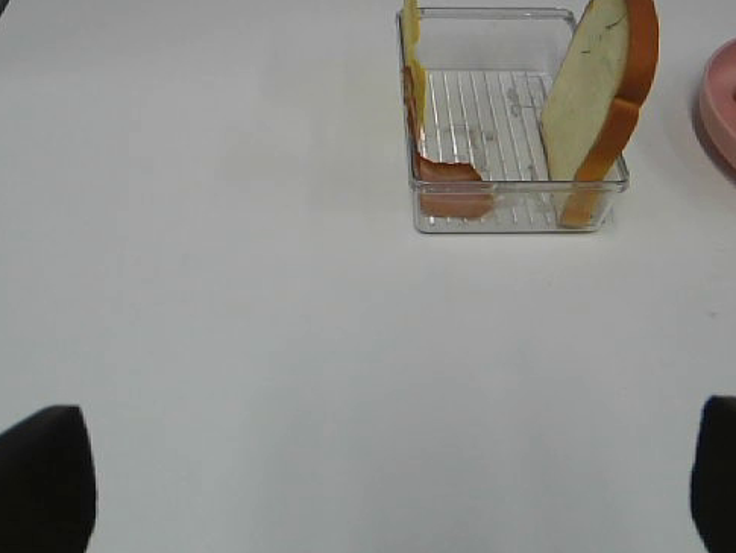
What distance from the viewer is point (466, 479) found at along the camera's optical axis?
0.371 metres

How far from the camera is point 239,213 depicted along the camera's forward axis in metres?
0.483

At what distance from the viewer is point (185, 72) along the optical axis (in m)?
0.573

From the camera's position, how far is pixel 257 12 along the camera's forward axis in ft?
2.055

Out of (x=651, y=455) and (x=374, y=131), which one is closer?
(x=651, y=455)

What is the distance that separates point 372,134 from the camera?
535 millimetres

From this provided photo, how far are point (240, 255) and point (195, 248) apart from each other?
0.093 feet

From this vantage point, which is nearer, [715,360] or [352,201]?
[715,360]

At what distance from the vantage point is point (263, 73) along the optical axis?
575mm

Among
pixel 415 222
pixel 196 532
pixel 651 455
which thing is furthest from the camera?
pixel 415 222

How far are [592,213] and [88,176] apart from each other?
32.6 cm

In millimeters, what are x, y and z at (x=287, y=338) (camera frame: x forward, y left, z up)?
(422, 45, -34)

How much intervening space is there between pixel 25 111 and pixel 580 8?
45.8cm

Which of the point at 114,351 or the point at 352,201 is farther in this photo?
the point at 352,201

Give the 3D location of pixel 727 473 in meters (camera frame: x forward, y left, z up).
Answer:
(0.110, -0.053, -0.029)

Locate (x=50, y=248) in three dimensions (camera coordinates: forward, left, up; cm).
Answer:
(45.9, 19.0, 1.7)

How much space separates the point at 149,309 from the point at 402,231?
0.526 ft

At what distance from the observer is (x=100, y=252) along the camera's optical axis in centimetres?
45.8

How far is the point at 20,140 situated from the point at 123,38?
0.428 ft

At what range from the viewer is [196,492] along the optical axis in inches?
14.33

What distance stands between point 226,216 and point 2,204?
139 mm

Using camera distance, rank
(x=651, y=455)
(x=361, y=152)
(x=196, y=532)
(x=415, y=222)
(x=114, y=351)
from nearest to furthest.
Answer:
(x=196, y=532), (x=651, y=455), (x=114, y=351), (x=415, y=222), (x=361, y=152)

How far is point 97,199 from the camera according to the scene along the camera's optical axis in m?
0.485
